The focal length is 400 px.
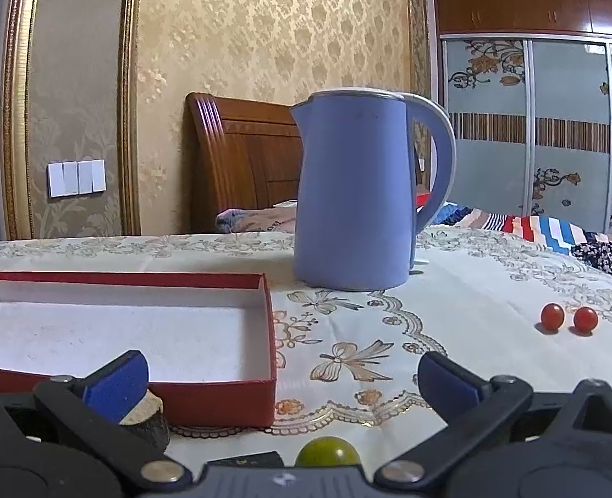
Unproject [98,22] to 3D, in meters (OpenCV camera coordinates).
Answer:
(-0.575, -0.645, 0.923)

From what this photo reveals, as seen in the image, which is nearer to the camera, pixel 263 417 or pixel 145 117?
pixel 263 417

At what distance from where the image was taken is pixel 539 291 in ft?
1.493

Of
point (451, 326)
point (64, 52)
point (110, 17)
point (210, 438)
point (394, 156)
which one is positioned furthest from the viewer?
point (110, 17)

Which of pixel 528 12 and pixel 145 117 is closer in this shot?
pixel 145 117

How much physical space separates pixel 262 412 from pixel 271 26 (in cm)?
168.9

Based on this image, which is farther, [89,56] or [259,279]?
[89,56]

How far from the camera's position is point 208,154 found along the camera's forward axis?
125.9cm

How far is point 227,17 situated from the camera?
1.357 metres

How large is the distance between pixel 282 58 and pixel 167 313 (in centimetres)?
154.7

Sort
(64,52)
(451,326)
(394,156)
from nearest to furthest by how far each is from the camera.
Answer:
(451,326), (394,156), (64,52)

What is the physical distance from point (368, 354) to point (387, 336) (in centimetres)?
3.5

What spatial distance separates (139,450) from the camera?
60 mm

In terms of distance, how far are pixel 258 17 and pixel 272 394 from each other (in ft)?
5.363

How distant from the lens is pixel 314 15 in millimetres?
1771

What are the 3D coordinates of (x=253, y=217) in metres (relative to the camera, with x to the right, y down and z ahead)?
(-0.165, -0.100, 1.277)

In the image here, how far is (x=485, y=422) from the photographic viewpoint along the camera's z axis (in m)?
0.068

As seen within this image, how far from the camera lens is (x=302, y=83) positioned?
69.65 inches

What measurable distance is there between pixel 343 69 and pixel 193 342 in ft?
6.609

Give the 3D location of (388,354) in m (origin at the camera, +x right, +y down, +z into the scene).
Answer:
(0.065, 0.082, 0.311)

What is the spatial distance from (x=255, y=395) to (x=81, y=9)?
1.157 metres

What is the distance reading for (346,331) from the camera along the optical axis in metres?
0.353

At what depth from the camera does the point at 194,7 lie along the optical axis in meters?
1.227
